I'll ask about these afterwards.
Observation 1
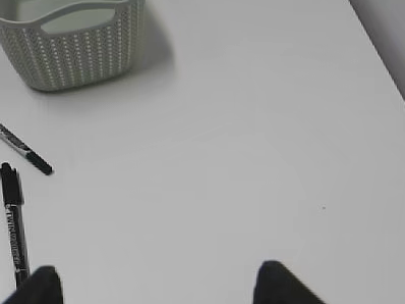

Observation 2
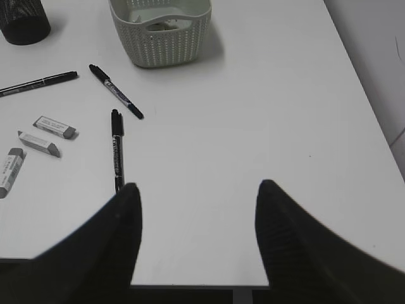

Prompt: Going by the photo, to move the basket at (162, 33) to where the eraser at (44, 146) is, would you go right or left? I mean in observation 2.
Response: left

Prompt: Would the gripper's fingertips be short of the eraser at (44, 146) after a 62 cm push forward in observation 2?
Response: no

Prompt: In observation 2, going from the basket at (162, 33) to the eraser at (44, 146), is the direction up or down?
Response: down

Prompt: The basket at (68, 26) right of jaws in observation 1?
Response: no

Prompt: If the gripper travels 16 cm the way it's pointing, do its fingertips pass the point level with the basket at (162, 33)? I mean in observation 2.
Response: no

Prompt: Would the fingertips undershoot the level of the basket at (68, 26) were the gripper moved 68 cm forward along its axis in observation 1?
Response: no

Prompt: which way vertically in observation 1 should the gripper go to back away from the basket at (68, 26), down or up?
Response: down

